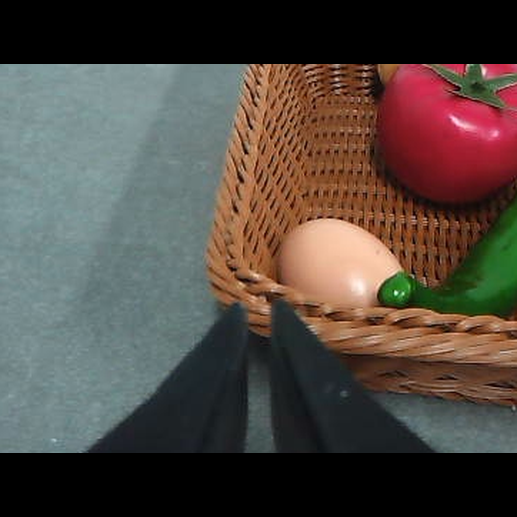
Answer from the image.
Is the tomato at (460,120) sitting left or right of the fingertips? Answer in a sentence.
The lateral correction needed for the tomato at (460,120) is to the right.

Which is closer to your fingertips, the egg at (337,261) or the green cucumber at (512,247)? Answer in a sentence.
Weighing the egg at (337,261) against the green cucumber at (512,247), the one closer to the hand is the egg.

